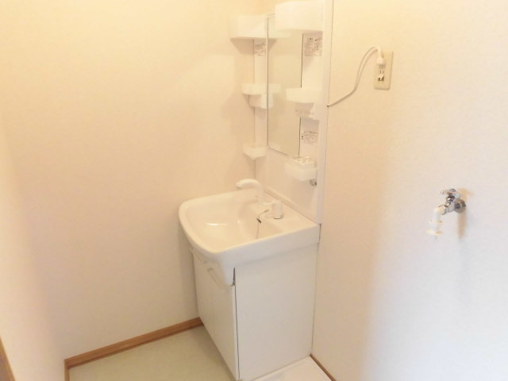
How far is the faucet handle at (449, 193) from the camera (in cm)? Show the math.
Edges: (441, 191), (460, 195)
Actual size ≈ 5.6 cm
Apparent size = √((460 - 441)² + (195 - 191)²) = 19 px
Focal length ≈ 350 px
Depth = focal length · actual size / apparent size = 350 · 5.6 / 19 = 103.2 cm
